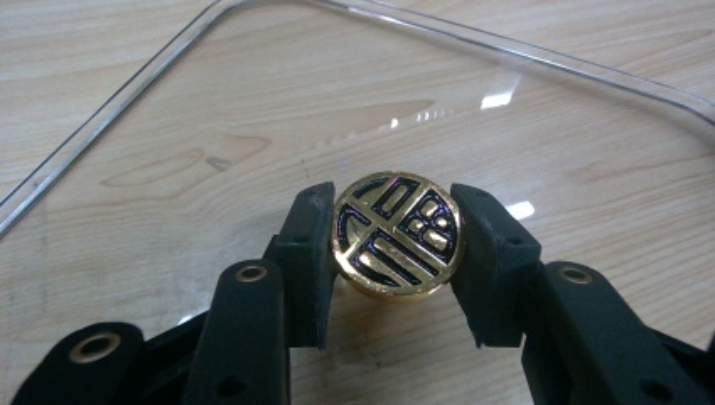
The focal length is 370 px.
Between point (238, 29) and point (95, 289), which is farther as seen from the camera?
point (238, 29)

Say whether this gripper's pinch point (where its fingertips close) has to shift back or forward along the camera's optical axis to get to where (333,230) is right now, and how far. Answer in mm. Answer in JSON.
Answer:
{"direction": "back", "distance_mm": 23}

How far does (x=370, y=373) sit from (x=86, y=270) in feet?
0.314

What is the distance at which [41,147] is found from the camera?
0.138 metres

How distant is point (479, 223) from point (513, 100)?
105 millimetres

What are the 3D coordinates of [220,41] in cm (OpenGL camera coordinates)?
(-6.5, 7.6, -17.3)

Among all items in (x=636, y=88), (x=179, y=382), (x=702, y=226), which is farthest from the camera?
(x=636, y=88)

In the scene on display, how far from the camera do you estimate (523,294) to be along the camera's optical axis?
0.245 ft

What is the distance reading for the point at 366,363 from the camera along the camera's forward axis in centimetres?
10.8

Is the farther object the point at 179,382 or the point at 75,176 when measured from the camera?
the point at 75,176

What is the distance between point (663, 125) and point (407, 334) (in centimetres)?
15.1

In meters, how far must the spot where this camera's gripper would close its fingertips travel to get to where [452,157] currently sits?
0.051

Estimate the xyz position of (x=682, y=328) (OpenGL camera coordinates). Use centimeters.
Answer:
(10.7, -4.1, -11.8)

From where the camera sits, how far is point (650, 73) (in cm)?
17.8

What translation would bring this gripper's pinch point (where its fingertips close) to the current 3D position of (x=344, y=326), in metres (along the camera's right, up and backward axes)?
(-0.014, -0.032, 0.000)

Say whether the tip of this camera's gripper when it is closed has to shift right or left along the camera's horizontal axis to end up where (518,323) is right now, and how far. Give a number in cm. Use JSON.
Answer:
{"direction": "right", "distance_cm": 2.4}

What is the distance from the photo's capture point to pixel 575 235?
133 millimetres

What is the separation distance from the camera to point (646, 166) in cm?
15.0

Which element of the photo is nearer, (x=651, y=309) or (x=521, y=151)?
(x=651, y=309)

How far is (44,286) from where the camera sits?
0.114 meters

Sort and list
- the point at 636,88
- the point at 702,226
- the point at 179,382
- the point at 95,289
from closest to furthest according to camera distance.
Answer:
the point at 179,382
the point at 95,289
the point at 702,226
the point at 636,88

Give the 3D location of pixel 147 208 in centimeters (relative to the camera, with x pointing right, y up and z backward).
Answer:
(-7.3, -0.2, -12.8)

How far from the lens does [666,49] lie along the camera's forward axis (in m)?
0.188

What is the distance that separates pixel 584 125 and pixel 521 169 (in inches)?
1.64

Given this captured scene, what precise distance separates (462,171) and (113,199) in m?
0.130

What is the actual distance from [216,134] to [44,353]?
0.089 metres

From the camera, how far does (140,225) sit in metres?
0.125
